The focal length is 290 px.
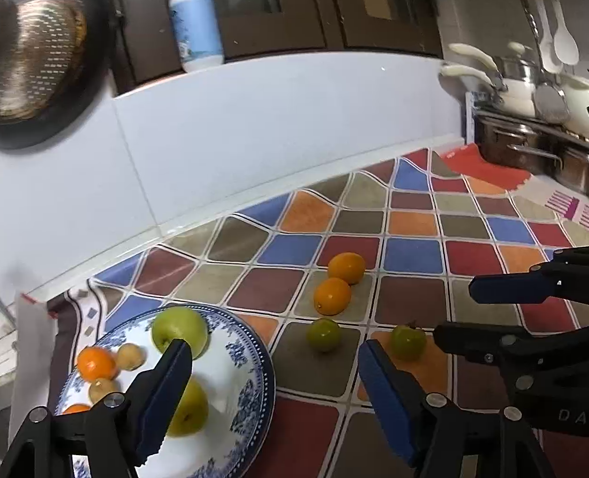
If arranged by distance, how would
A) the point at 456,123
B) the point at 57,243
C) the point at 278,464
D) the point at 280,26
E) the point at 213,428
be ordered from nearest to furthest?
1. the point at 278,464
2. the point at 213,428
3. the point at 57,243
4. the point at 280,26
5. the point at 456,123

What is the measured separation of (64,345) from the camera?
255mm

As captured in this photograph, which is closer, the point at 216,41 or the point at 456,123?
the point at 216,41

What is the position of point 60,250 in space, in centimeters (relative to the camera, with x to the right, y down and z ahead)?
(-31.5, 0.7, 29.3)

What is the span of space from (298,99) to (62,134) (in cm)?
33.0

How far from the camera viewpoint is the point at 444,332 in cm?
12.6

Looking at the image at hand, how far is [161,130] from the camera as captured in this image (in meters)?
0.317

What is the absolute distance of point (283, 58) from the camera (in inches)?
14.04

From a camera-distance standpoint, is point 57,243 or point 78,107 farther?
point 57,243

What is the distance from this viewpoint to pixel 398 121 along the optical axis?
1.656 ft

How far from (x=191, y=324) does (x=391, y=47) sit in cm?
65.2

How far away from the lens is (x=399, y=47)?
517mm

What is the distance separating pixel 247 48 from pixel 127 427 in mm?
491

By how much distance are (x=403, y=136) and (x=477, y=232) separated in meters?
0.279

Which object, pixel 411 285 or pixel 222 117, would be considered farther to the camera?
pixel 222 117

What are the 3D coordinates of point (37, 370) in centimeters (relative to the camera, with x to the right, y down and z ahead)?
(-29.1, 14.0, 19.9)

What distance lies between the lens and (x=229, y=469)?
0.424 ft

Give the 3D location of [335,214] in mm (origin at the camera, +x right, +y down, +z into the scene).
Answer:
(62, -37, 427)

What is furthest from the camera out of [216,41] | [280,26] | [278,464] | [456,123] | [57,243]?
[456,123]

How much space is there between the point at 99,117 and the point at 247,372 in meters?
0.331

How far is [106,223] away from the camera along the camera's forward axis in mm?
320

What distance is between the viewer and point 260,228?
0.396 metres

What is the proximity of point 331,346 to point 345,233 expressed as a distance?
0.192 meters
